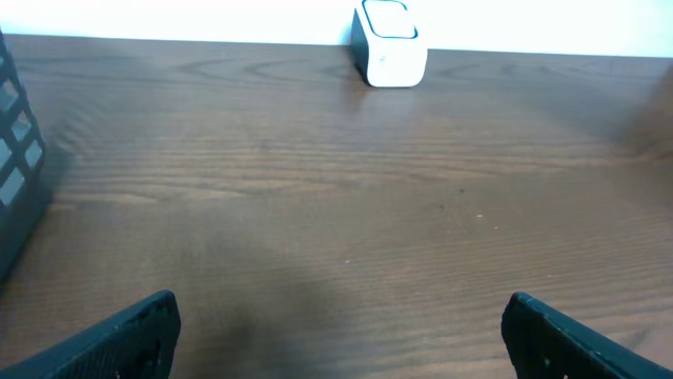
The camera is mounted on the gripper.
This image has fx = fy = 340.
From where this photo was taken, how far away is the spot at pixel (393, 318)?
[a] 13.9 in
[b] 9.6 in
b
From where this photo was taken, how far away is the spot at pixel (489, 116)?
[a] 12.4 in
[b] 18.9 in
b
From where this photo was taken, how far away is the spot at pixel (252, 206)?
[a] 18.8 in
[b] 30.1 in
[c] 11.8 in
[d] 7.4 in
c
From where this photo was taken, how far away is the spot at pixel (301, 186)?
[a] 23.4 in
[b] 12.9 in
b
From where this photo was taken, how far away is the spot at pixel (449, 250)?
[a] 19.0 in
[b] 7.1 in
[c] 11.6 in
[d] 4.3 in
c
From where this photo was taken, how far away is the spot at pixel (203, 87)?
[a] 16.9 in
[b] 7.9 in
a
